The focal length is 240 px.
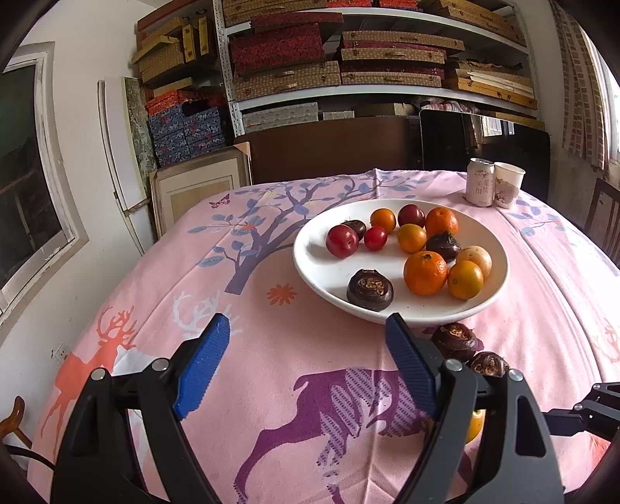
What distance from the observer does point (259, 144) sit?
1096 mm

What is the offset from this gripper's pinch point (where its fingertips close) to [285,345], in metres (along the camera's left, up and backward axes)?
(0.019, -0.044, -0.068)

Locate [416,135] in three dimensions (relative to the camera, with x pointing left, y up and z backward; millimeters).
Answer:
(-540, 585, -978)

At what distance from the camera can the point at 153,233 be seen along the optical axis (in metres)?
1.270

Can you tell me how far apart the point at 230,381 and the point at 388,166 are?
1.149 m

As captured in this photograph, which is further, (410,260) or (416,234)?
(416,234)

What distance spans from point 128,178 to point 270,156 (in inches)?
33.11

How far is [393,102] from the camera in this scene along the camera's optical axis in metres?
1.032

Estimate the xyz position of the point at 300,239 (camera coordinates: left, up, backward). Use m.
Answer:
(0.008, 0.018, -0.279)

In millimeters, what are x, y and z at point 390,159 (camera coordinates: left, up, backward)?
(-409, 466, -1055)

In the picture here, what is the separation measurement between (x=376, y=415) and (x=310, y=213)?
0.353 m

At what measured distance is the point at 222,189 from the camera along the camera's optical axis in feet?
3.734

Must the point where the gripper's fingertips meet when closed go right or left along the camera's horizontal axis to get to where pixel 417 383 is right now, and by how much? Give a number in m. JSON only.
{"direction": "right", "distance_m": 0.041}

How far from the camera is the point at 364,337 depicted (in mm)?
193

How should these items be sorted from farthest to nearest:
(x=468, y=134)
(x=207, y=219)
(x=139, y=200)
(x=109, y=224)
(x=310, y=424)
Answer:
(x=139, y=200) > (x=109, y=224) > (x=468, y=134) > (x=207, y=219) > (x=310, y=424)

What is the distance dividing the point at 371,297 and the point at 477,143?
1.200 meters

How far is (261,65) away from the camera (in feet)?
2.679

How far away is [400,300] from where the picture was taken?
8.30 inches

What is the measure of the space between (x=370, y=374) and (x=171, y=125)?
1.544 metres

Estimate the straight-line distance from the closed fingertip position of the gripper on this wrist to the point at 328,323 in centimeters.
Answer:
8.9

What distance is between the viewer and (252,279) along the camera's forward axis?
0.930ft

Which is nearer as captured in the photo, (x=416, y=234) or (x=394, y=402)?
(x=394, y=402)

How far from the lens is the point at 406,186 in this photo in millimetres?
484

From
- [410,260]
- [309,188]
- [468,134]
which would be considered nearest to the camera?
[410,260]

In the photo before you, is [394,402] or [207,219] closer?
[394,402]

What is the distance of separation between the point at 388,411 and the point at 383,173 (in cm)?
56.8

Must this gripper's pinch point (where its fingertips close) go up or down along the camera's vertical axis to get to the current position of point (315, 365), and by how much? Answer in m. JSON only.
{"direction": "down", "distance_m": 0.054}
